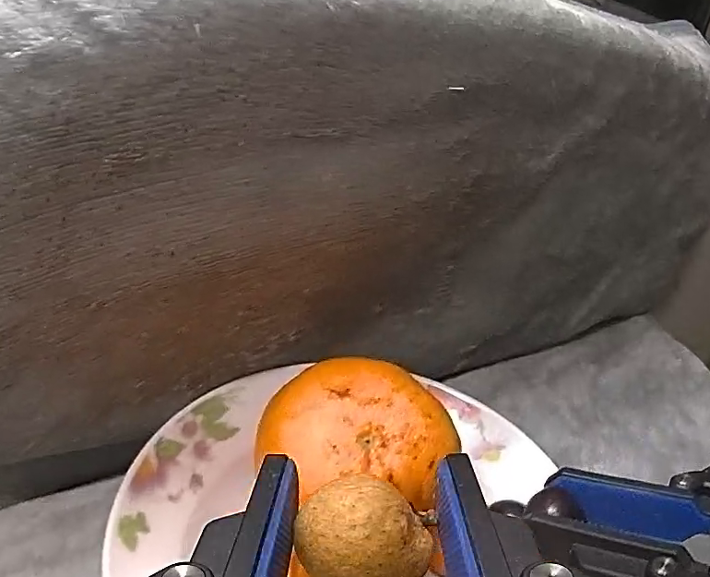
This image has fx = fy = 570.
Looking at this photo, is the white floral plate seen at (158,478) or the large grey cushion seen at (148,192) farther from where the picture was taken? The white floral plate is further away.
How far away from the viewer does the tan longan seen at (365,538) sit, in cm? 10.2 cm from the camera.
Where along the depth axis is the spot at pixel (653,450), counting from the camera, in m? Approximately 0.274 m.
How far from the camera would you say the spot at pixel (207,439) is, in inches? Looks like 8.2 in.
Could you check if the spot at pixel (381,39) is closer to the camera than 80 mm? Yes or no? No
